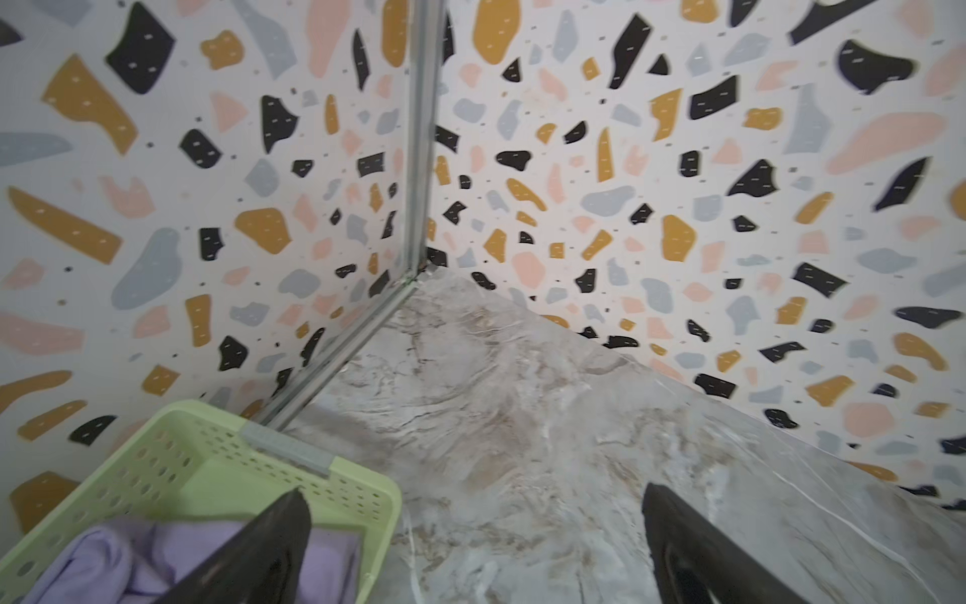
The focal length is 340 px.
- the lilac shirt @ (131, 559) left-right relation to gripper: left
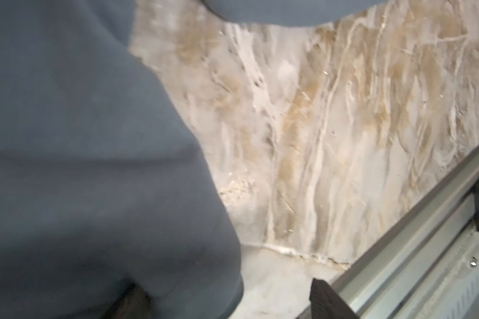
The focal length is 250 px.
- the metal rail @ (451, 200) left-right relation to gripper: right
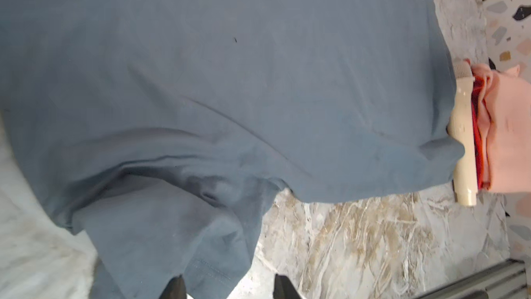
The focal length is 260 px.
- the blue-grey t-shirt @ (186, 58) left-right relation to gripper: left
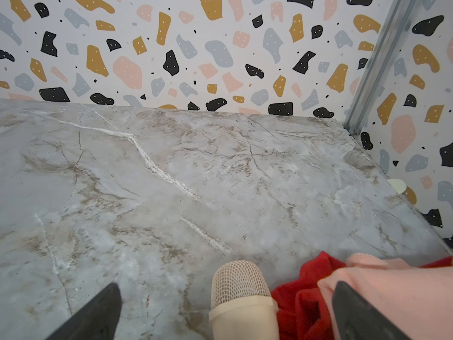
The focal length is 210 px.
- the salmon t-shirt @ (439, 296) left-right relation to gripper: right
